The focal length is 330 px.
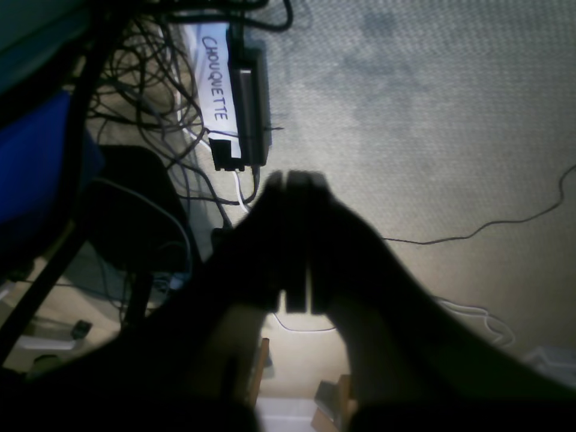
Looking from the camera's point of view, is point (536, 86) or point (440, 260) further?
point (440, 260)

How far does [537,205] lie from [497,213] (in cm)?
8.0

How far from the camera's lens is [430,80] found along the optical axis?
53.7 cm

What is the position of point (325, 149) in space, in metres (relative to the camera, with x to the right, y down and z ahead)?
(0.073, -0.130, 0.635)

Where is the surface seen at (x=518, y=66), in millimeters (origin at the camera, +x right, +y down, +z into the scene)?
(370, -240, 511)

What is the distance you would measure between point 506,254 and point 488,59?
1.631ft

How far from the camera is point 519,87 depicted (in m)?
0.533

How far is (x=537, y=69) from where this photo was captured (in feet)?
1.677

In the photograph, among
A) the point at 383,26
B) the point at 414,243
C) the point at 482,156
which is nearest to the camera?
the point at 383,26

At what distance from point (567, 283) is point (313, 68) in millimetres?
887

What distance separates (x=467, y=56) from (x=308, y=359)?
3.847 feet

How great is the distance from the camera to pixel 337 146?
0.630m

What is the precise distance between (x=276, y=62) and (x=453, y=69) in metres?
0.289

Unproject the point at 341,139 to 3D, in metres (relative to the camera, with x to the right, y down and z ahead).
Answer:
(0.101, -0.145, 0.620)

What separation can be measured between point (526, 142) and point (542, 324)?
0.702 metres

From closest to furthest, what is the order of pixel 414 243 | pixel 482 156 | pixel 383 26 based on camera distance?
pixel 383 26
pixel 482 156
pixel 414 243

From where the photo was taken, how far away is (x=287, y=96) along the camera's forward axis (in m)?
0.572

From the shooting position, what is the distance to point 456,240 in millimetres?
770

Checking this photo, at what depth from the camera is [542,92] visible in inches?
21.05

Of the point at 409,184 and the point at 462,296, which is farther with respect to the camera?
the point at 462,296

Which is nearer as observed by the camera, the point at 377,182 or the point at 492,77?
the point at 492,77

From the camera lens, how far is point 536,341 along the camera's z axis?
1048mm

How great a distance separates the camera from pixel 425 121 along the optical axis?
0.585 m
